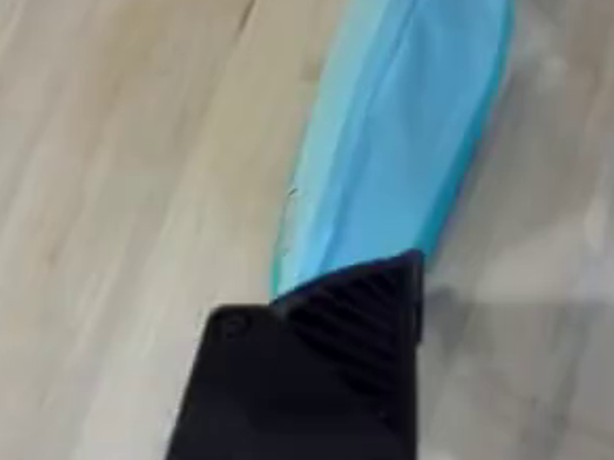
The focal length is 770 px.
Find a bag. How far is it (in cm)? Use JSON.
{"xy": [399, 87], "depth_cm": 36.8}
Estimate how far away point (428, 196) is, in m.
0.389
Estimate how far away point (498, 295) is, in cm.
42.0
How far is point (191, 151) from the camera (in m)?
0.450
